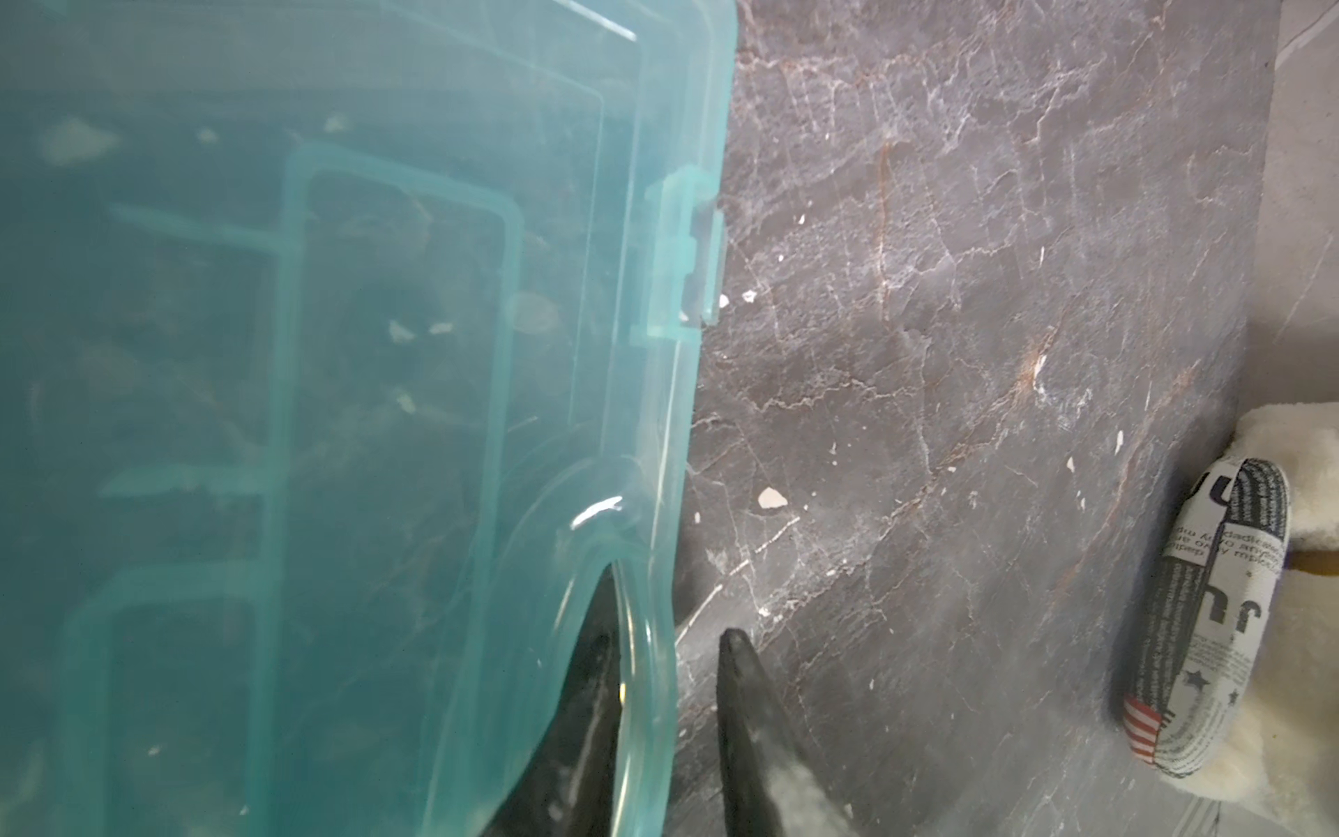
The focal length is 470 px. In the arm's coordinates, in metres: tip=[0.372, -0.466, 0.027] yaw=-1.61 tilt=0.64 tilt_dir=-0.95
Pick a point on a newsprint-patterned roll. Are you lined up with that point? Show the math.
Newsprint-patterned roll: pixel (1218, 616)
Going straight down, the gripper lands at: (658, 656)
Gap right in the picture ≈ 0.287 m
Gap up in the picture ≈ -0.058 m (as if seen from straight overhead; perspective puts the point's pixel above the landing spot)
Picture right, in the arm's axes = (cos(yaw), sin(yaw)) = (cos(-1.61), sin(-1.61)) = (-0.039, -0.999)
Picture up, in the arm's axes = (-sin(yaw), cos(yaw)) = (0.999, -0.039)
Move = gap right * picture right + gap up * picture up = 0.287 * (-0.039, -0.999) + (-0.058) * (0.999, -0.039) = (-0.069, -0.284) m
Target = tip + move = (0.372, -0.466) + (-0.069, -0.284) = (0.303, -0.750) m
Length of the move = sqrt((-0.069)^2 + (-0.284)^2) = 0.292 m
Lined up (within 0.02 m)? 0.292 >= 0.02, so no
